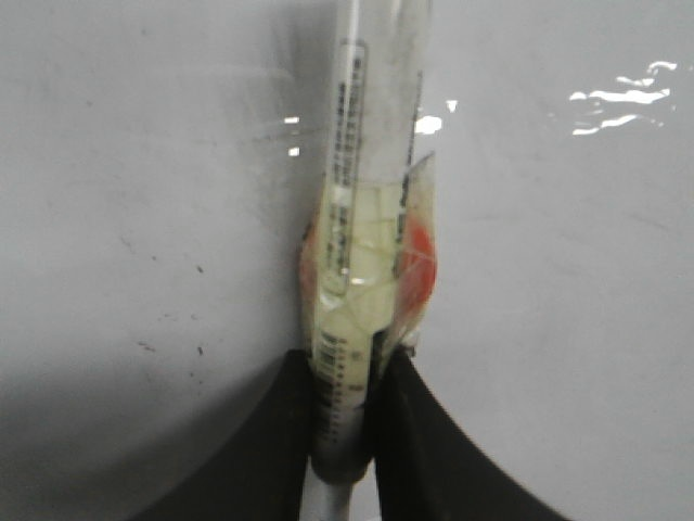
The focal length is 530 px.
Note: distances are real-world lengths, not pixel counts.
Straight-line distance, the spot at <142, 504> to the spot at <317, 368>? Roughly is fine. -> 6 cm.
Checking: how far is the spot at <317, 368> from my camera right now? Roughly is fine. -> 10 cm.
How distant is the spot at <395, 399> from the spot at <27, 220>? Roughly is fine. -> 8 cm.
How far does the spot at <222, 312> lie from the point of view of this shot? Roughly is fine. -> 12 cm.
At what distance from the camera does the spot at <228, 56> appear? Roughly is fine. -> 10 cm.
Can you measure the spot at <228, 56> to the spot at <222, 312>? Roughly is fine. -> 5 cm.
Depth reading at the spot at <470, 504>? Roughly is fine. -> 6 cm.
